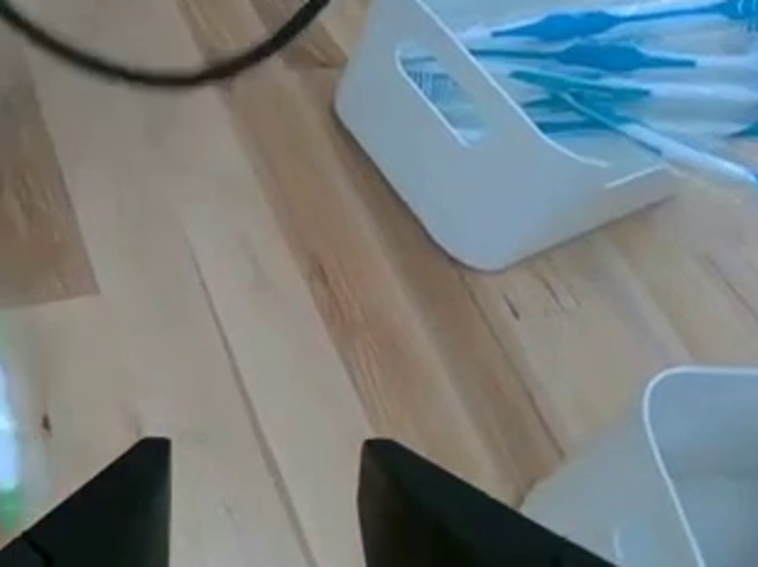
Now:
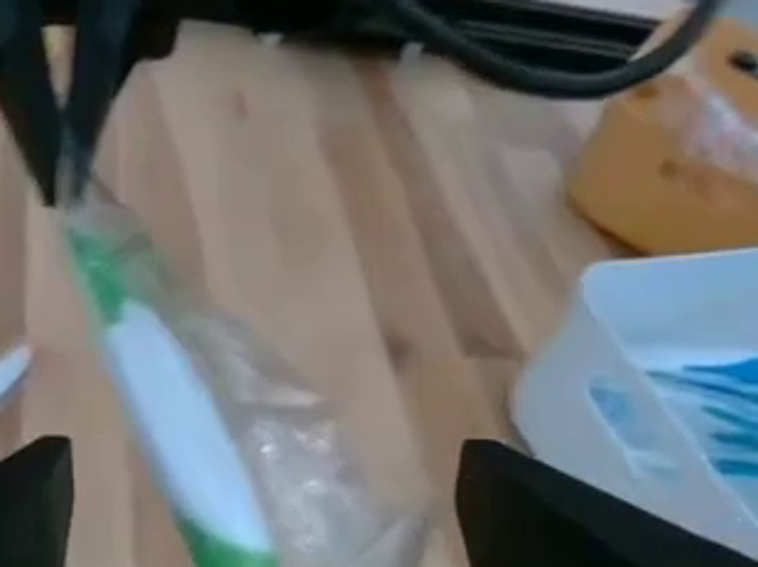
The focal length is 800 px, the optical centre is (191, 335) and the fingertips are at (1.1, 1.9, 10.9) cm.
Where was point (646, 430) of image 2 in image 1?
[465, 105]
